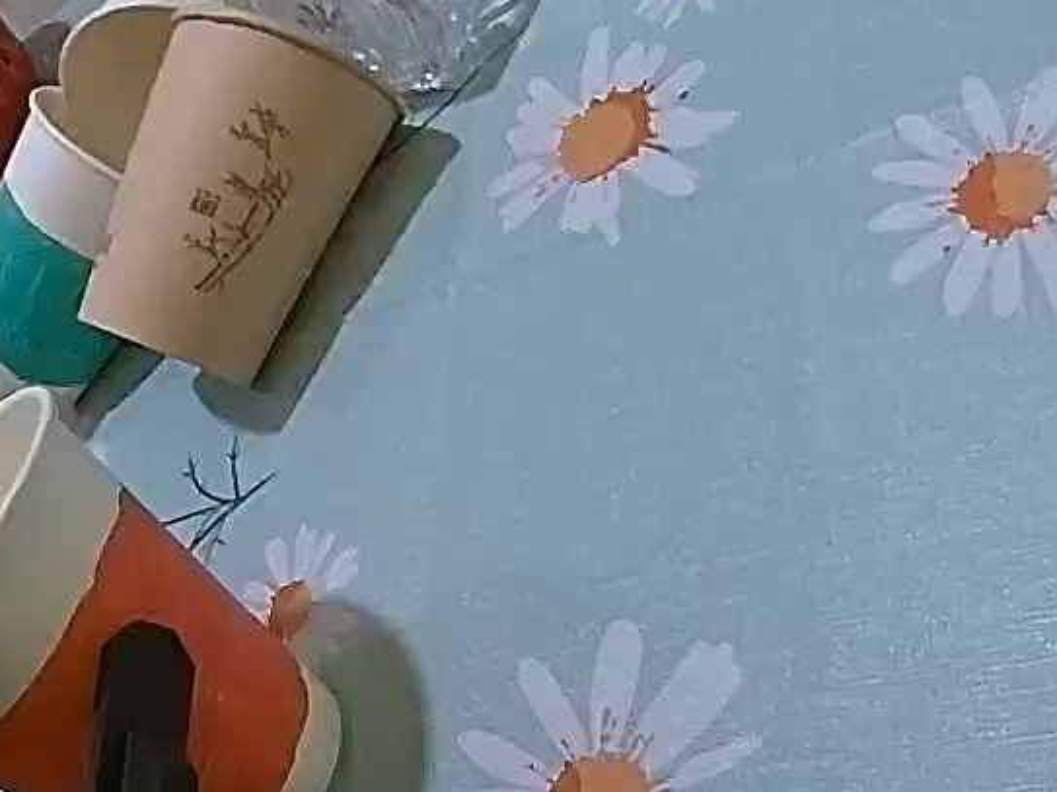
The physical length of the tan cup comes to roughly 9 cm.
Looking through the camera, the tan cup is about 28 cm away.
